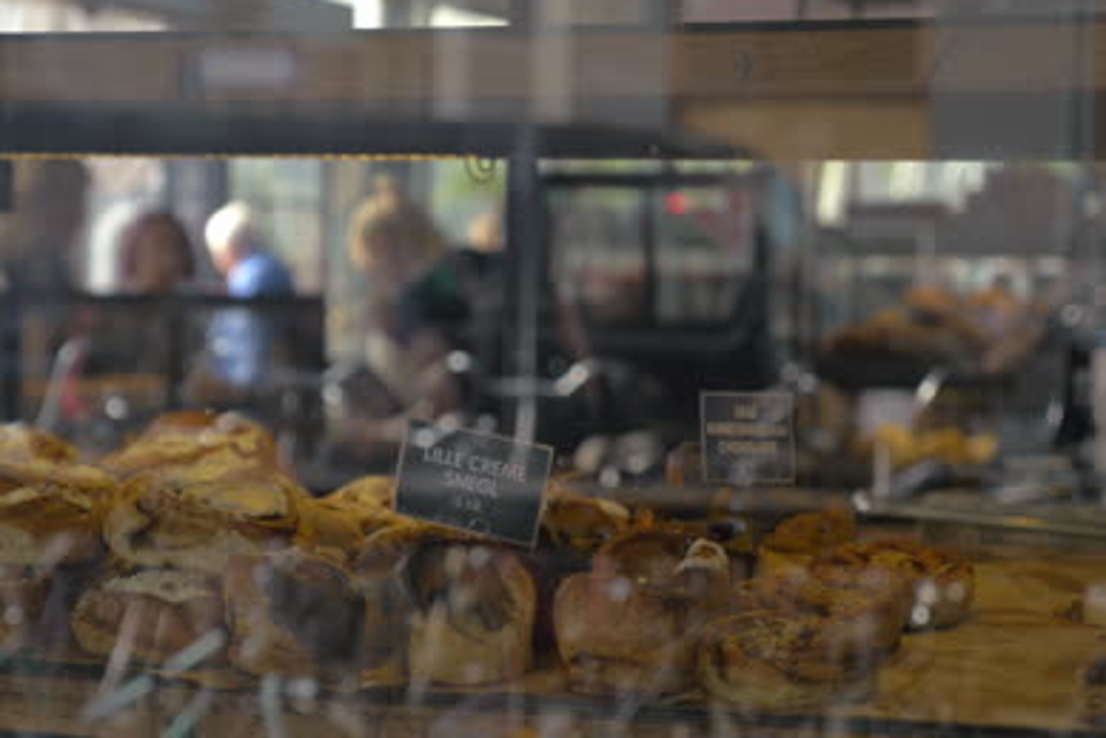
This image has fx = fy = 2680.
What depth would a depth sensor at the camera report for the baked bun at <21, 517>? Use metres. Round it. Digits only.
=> 1.5
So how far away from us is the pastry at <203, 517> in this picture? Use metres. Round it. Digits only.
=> 1.5
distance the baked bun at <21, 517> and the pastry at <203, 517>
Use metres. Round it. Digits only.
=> 0.1
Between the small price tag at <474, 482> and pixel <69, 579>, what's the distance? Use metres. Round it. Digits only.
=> 0.2
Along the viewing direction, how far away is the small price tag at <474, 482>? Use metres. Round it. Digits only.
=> 1.4
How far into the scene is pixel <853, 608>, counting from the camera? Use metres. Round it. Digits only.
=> 1.4
